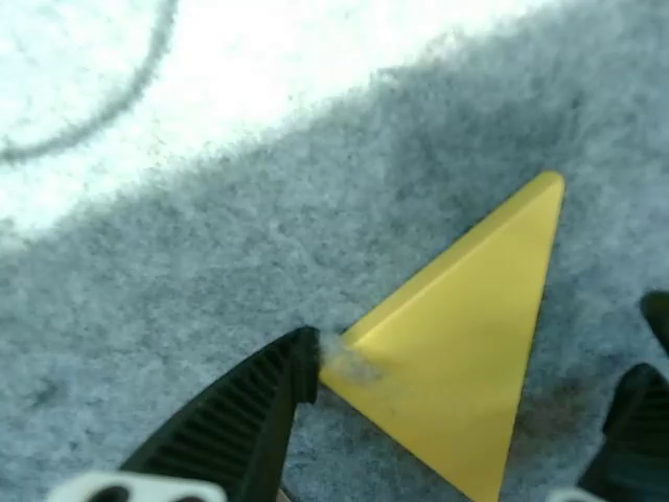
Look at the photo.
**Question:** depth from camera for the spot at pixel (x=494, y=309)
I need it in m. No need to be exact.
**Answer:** about 0.10 meters

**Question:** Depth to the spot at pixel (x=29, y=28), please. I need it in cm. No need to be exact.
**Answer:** about 9 centimeters

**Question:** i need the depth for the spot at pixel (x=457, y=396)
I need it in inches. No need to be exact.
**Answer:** about 4 inches

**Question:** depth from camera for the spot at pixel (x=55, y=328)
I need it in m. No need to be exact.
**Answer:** about 0.12 meters

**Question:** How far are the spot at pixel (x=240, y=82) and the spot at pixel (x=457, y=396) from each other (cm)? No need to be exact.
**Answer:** about 9 centimeters

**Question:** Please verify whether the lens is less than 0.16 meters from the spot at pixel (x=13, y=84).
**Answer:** yes

